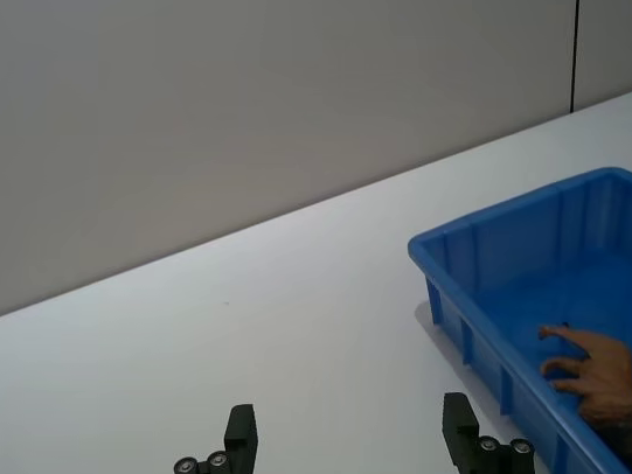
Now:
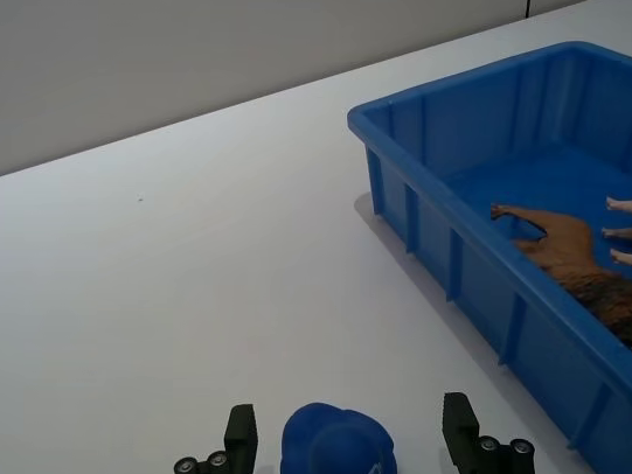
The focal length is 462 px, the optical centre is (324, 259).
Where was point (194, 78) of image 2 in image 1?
[269, 187]
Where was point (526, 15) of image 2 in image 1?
[571, 110]
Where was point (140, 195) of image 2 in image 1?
[227, 298]
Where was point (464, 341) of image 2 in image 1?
hidden
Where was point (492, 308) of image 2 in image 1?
[540, 432]
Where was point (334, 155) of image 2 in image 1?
[395, 261]
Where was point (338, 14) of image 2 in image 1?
[394, 124]
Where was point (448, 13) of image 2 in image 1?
[495, 114]
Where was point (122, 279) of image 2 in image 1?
[216, 381]
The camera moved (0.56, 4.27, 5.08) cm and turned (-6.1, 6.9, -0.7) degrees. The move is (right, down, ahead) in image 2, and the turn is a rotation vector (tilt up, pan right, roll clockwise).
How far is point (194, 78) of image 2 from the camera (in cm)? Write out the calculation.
In image 1: (269, 187)
Lens distortion: small
Corrected for the turn = (269, 187) rotated by (6.1, -6.9, 0.7) degrees = (211, 132)
Parallax in y = 132 - 78 = 54 px
Pixels from centre = 132 - 259 = -127 px
Depth = (focal length · move down - pixels from centre · move ahead) / parallax = (462 · 4.27 - (-127) · 5.08) / 54 = (1972.74 - (-645.16)) / 54 = 2617.9 / 54 = 48.5 cm
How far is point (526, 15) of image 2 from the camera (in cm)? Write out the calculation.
In image 1: (571, 110)
Lens distortion: small
Corrected for the turn = (571, 110) rotated by (6.1, -6.9, 0.7) degrees = (514, 66)
Parallax in y = 66 - 15 = 51 px
Pixels from centre = 66 - 259 = -193 px
Depth = (focal length · move down - pixels from centre · move ahead) / parallax = (462 · 4.27 - (-193) · 5.08) / 51 = (1972.74 - (-980.44)) / 51 = 2953.18 / 51 = 57.9 cm
